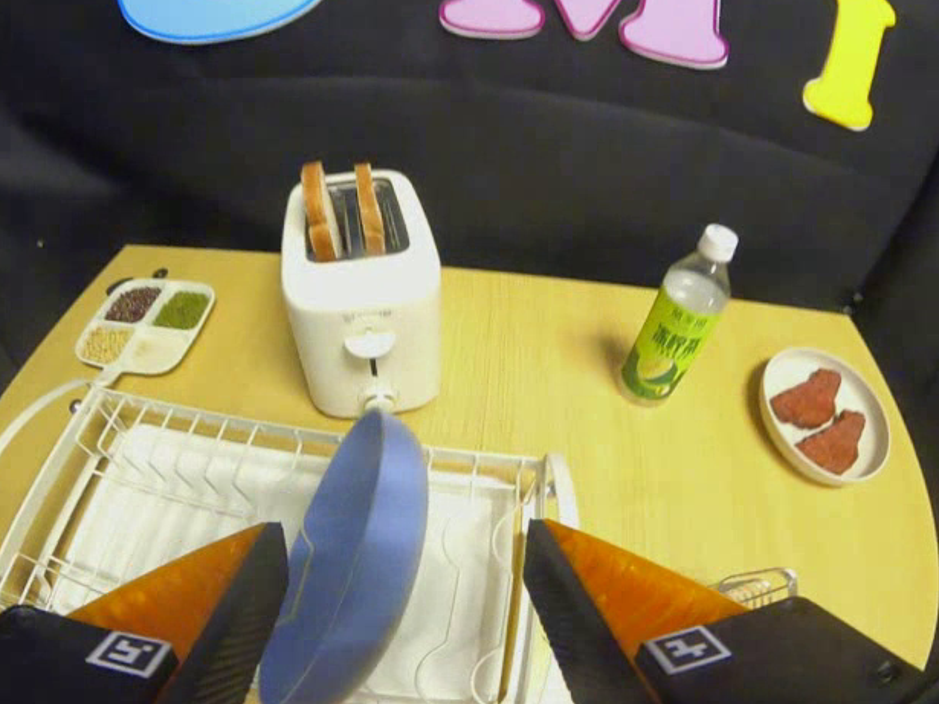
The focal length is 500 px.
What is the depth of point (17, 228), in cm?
65.4
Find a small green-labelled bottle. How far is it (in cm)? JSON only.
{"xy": [689, 304], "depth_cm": 37.8}
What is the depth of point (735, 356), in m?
0.51
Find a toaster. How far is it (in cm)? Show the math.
Location: (364, 300)
Edges: (286, 303), (439, 283)
Size in the image = √((439 − 286)² + (303 − 283)²) = 154 px
True size ≈ 11.5 cm
Depth = focal length × true size ÷ size in the image = 500 × 11.5 ÷ 154 = 37.3 cm
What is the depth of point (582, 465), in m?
0.43
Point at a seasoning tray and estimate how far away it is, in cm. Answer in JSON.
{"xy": [139, 345], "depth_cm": 51.4}
